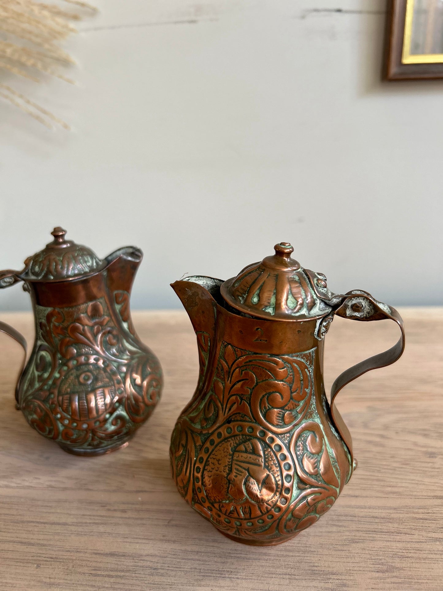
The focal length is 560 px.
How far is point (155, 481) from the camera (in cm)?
30.7
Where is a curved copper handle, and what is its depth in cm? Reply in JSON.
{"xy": [364, 312], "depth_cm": 24.1}
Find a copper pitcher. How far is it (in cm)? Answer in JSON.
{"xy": [267, 398], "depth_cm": 24.5}
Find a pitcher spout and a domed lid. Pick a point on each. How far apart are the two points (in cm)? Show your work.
Pitcher spout: pixel (200, 311), depth ≈ 25.9 cm
Domed lid: pixel (279, 288), depth ≈ 23.6 cm
Gap across the image ≈ 3.6 cm
Depth gap = 25.9 - 23.6 = 2.3 cm
Total distance = sqrt(gap across the image^2 + depth gap^2) = sqrt(3.6^2 + 2.3^2) = 4.3 cm
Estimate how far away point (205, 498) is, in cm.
24.9
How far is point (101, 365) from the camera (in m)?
0.304
